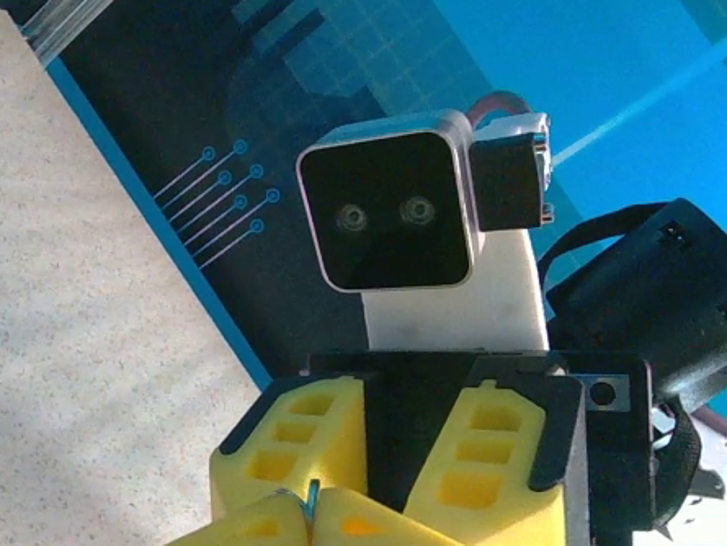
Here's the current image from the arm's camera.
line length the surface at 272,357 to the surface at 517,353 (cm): 68.7
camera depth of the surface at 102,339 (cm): 55.9
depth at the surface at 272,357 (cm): 84.1
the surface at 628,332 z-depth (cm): 23.4
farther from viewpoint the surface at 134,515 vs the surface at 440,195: surface at 134,515
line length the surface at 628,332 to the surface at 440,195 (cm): 10.4
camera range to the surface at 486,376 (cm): 16.7
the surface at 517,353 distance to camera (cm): 18.0
